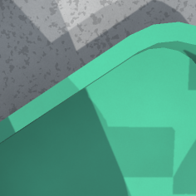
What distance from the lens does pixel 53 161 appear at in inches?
7.13

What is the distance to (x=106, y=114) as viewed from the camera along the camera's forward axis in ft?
0.58

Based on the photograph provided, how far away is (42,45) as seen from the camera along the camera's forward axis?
0.18m

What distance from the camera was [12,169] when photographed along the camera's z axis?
0.18 metres

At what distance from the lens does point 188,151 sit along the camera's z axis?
0.18 m
